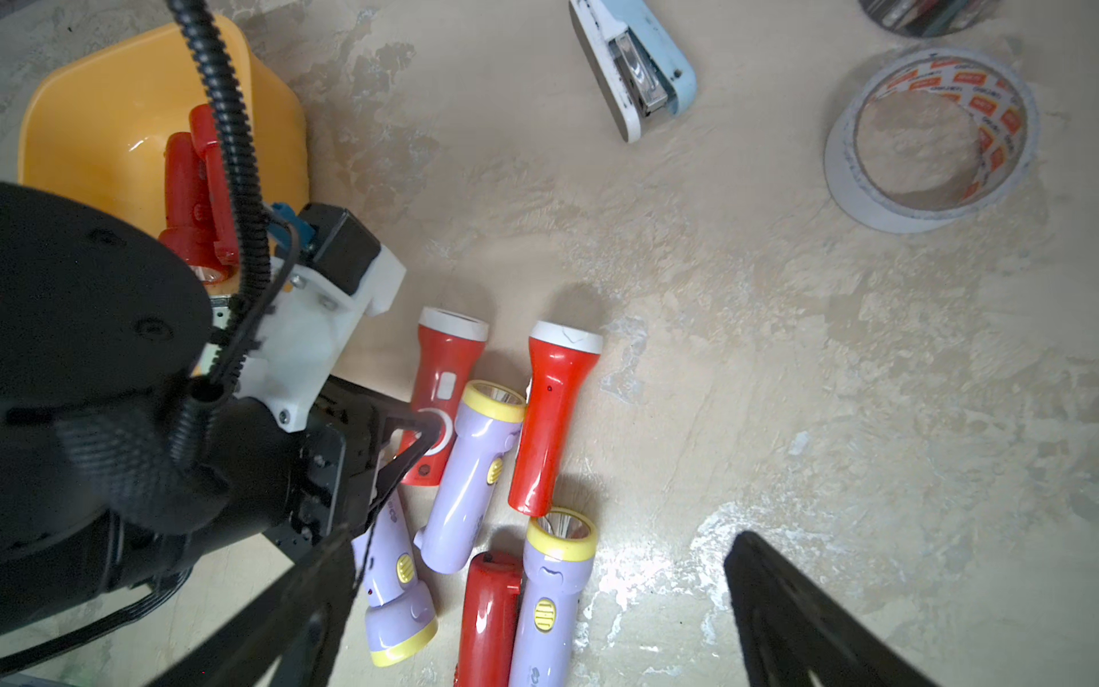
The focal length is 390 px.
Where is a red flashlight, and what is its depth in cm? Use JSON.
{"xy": [566, 349], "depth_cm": 23.4}
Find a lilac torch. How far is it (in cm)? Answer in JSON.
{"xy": [402, 626], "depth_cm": 26.3}
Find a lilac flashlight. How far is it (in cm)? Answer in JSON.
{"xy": [494, 406], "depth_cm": 24.9}
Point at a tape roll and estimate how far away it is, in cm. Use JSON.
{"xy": [959, 75], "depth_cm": 22.1}
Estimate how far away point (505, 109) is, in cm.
30.3
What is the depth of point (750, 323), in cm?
25.4
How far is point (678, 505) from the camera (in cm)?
25.9
